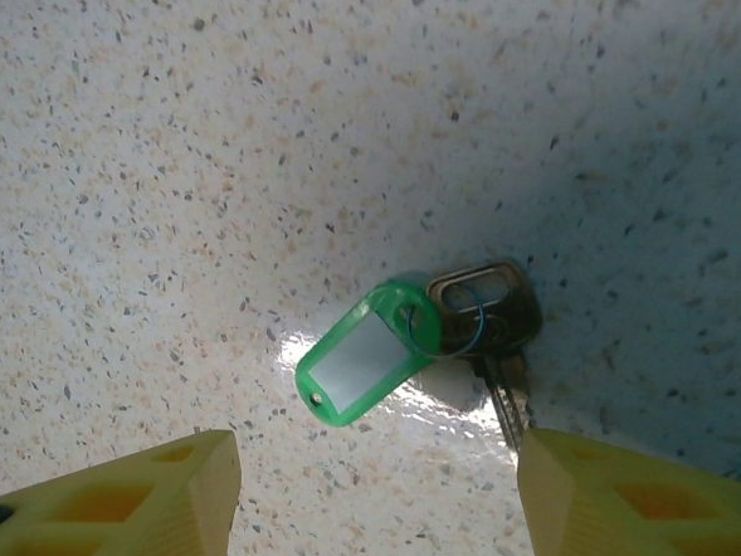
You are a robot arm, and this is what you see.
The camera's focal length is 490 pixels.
Suppose this picture is shown in an ordinary, unmirrored preview. Does the keys located at x=488, y=323 appear on the left or right side of the green plastic tag located at x=366, y=357?
a. left b. right

b.

Sweeping a vertical line from the image's left edge toward its right, would it reach the green plastic tag located at x=366, y=357 before the keys located at x=488, y=323?
a. yes b. no

a.

